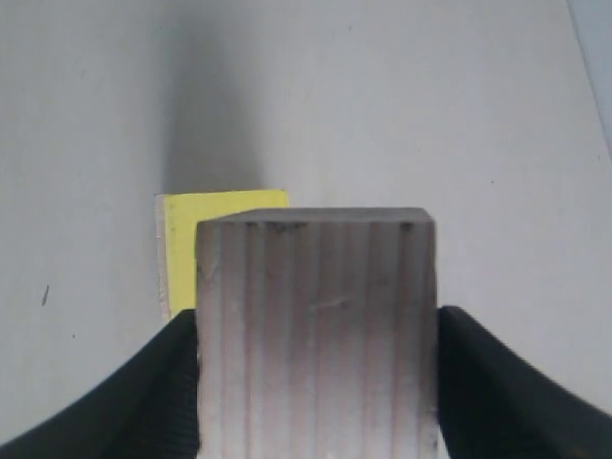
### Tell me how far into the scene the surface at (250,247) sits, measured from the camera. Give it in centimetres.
approx. 9.9 cm

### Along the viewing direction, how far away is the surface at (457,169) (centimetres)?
approx. 42.9 cm

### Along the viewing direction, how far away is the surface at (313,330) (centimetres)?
approx. 9.8 cm

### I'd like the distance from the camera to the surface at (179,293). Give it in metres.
approx. 0.239 m

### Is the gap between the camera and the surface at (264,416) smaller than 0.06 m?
nope

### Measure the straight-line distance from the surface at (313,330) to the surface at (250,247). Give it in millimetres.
approx. 20 mm

